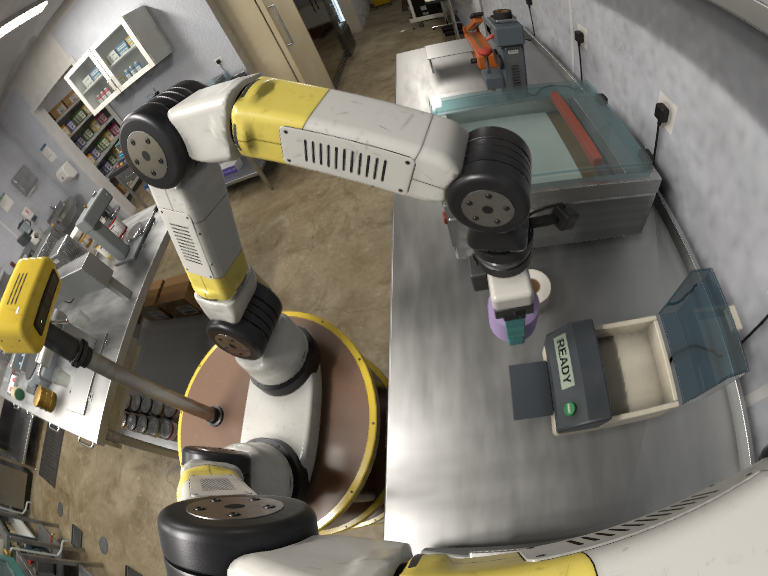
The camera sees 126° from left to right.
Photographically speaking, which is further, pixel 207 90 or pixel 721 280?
pixel 721 280

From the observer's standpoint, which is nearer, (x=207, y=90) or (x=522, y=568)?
(x=522, y=568)

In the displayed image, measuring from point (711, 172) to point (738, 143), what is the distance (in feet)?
0.37

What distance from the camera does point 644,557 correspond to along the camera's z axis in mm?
72

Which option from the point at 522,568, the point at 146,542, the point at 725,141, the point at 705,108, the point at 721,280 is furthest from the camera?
the point at 146,542

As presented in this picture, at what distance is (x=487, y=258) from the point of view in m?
0.34

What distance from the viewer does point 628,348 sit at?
0.52 metres

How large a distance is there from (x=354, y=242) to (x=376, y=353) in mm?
784

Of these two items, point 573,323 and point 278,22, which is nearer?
point 573,323

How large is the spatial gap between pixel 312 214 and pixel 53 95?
197.69 inches

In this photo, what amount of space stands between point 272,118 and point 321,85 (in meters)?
3.40

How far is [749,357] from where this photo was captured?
0.38 metres

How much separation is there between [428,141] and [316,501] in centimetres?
66.1

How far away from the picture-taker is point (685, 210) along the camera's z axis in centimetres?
57.4

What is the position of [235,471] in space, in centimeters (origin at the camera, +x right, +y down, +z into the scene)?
(-20.2, 25.0, 40.1)

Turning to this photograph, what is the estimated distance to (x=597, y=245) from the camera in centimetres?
69.5

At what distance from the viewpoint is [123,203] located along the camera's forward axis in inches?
147.76

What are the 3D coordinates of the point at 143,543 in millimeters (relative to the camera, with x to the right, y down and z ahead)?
(-1573, 1671, 1459)

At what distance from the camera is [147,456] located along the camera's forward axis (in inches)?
71.29

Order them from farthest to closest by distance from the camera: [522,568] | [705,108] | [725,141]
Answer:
[705,108], [725,141], [522,568]

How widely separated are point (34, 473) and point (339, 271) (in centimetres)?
426.1

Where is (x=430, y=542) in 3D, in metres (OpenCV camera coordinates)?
(0.082, 0.448, 0.498)

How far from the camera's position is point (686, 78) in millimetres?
422
